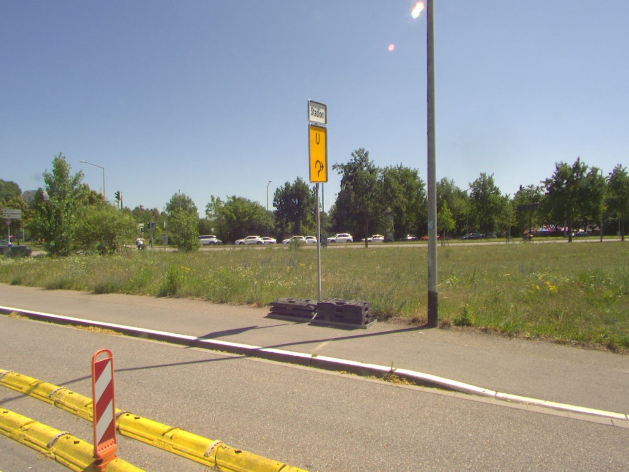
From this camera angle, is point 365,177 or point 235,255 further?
point 365,177

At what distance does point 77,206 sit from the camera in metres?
24.7

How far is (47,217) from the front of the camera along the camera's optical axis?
23.4 m

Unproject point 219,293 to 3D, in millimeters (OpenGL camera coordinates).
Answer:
(-2098, -1216, -9026)

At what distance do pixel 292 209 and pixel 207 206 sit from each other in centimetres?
1447

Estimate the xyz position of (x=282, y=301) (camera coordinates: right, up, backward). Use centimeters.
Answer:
(-58, -111, -728)

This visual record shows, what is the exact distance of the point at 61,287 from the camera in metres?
11.5

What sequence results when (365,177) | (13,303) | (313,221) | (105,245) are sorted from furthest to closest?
(313,221) → (365,177) → (105,245) → (13,303)

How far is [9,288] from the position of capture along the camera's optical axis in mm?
11635

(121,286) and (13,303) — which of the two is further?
(121,286)

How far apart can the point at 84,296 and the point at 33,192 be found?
17.1 meters

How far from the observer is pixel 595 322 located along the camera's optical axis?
6.36 m

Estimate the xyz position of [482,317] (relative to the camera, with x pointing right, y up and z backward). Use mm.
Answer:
(2806, -1315, -7090)

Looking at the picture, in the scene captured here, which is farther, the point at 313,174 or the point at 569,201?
the point at 569,201

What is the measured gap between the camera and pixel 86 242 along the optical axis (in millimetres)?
25347

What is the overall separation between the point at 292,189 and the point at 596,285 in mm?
59702

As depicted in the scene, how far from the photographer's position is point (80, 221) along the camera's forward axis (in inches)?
987

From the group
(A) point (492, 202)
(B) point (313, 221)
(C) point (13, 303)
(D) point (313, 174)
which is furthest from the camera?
(A) point (492, 202)

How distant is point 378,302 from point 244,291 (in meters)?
2.86

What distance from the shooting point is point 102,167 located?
162 feet

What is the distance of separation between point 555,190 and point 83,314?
202 feet

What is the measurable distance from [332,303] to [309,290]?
92.4 inches

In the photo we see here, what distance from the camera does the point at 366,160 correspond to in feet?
154
